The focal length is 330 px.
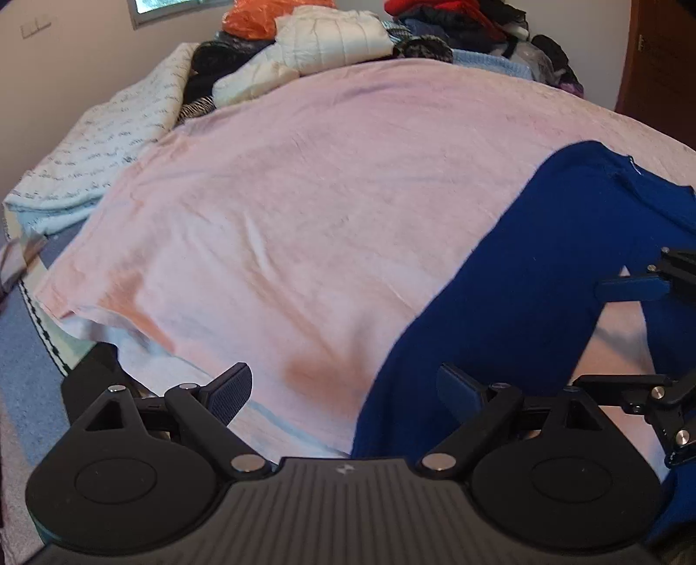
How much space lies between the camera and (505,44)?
1318 millimetres

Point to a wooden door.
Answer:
[660, 65]

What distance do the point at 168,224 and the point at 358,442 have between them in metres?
0.240

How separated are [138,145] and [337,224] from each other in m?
0.443

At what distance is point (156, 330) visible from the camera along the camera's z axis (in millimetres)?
195

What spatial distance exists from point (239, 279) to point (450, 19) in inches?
69.58

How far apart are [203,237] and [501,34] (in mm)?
2030

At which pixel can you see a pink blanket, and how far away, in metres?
(283, 195), 0.272 metres

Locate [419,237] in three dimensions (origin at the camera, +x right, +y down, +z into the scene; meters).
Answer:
(0.056, -0.036, 0.229)

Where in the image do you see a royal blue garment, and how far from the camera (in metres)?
(513, 304), 0.189 metres

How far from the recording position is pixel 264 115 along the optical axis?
1.424 feet

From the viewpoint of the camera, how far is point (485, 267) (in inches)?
8.21

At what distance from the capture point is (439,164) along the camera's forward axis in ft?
0.967

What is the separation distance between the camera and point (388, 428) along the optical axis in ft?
0.472

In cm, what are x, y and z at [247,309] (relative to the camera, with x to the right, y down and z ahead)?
(-5.8, 1.4, 19.4)

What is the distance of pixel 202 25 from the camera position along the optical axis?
1384 millimetres

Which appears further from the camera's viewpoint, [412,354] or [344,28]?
[344,28]

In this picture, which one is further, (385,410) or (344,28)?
(344,28)

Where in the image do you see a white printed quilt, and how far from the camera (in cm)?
[95, 144], 48.9 cm

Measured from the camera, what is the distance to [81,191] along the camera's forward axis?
1.258 ft

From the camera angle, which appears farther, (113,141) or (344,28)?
(344,28)
